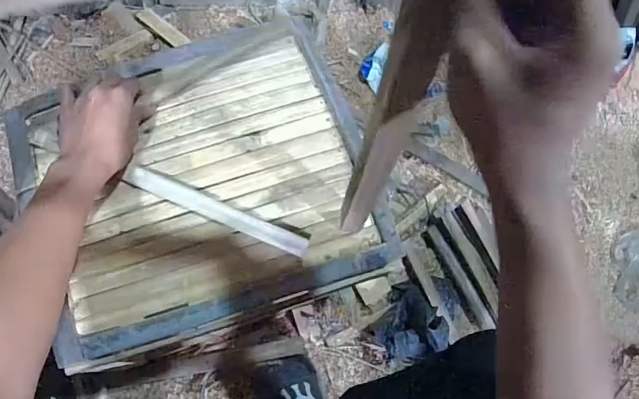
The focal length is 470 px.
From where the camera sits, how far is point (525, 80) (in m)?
0.175

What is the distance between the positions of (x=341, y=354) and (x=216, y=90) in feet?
1.625

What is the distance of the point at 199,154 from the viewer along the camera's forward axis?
20.55 inches

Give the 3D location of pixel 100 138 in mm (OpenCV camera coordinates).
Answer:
(-204, -62, 410)

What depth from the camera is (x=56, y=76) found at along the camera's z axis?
0.925 meters

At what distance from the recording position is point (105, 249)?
0.462 metres

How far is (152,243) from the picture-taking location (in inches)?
18.73

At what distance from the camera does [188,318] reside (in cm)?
45.7

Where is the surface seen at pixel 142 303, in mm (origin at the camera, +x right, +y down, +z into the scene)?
(-181, 108, 453)

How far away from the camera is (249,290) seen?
0.481 meters

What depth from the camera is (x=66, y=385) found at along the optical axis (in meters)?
0.644

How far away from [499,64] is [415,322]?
0.657 m

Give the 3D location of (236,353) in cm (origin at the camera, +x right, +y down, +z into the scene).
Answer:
(-13.3, 25.6, 74.5)

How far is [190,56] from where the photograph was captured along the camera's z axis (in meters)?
0.551

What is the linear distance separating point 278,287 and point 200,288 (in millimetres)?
82
